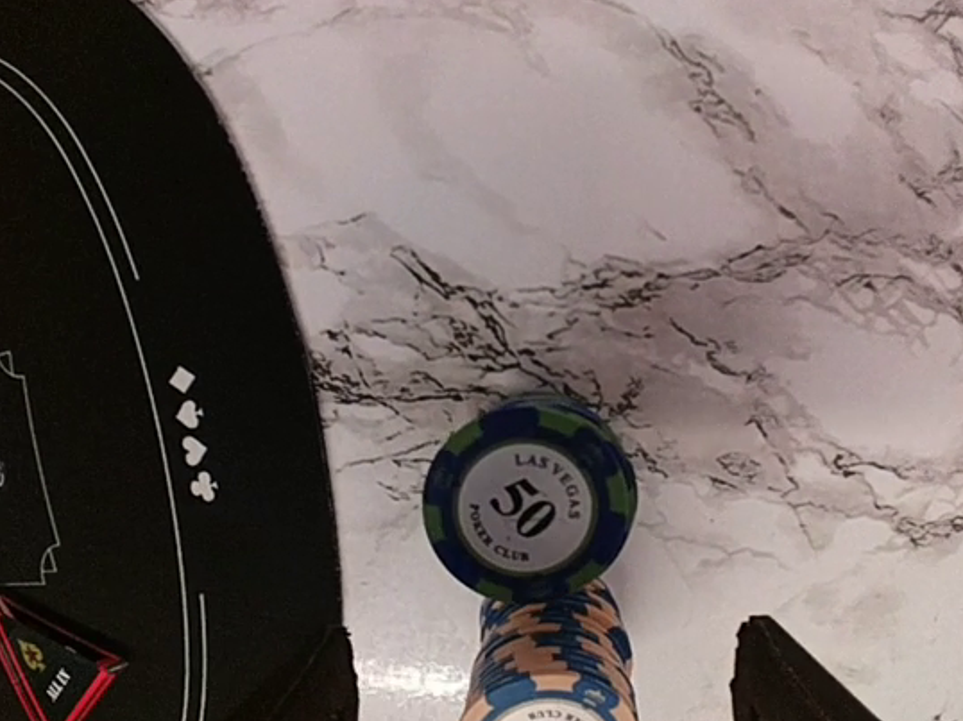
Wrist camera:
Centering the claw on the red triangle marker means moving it 17.2cm left and 8.4cm down.
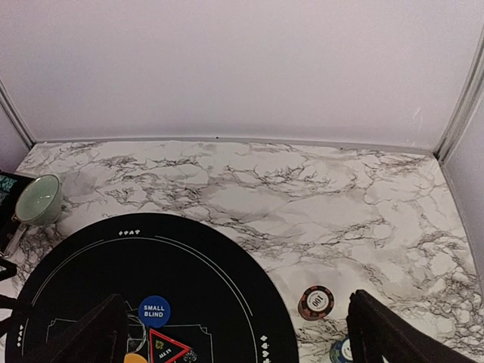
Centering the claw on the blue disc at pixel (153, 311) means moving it 11.5cm left and 22.1cm down.
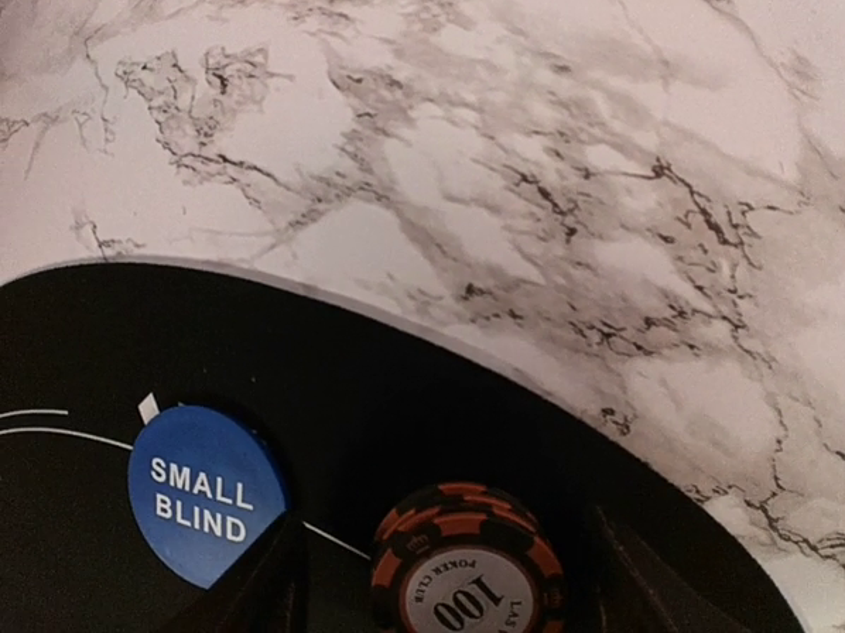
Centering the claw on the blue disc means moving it 5.8cm left and 0.0cm up.
